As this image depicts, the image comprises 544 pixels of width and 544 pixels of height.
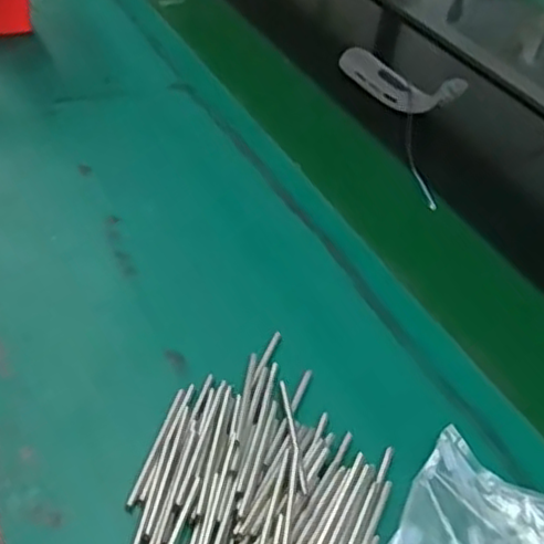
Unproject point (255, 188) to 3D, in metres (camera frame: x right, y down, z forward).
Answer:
(-0.017, -0.088, 0.773)

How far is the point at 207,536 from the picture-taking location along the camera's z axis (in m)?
0.45

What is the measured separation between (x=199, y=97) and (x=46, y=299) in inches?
15.10

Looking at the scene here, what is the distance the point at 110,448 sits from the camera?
1.633 ft

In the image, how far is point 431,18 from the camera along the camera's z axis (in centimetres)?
231.8

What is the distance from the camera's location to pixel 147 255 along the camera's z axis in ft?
2.16

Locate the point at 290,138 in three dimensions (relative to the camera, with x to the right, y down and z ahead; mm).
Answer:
(22, -165, 911)

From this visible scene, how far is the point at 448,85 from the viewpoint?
899mm

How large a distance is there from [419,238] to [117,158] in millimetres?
334

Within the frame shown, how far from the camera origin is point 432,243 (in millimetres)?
797

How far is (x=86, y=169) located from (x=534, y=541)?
533 millimetres

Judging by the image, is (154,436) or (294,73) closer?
(154,436)

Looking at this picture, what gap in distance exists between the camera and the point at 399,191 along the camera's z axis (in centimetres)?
82.4

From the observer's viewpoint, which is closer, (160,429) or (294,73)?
(160,429)

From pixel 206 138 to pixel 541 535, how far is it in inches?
20.78

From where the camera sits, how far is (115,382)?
0.55 meters

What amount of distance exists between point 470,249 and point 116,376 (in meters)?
0.42

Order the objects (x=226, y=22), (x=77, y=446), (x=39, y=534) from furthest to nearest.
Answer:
(x=226, y=22) > (x=77, y=446) > (x=39, y=534)

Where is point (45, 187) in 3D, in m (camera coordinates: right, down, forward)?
(-0.227, -0.085, 0.720)

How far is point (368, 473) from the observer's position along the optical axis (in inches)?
19.85

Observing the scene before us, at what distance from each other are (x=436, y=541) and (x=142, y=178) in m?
0.45

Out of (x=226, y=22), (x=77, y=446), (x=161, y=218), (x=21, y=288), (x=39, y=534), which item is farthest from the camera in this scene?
(x=226, y=22)

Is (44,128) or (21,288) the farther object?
(44,128)
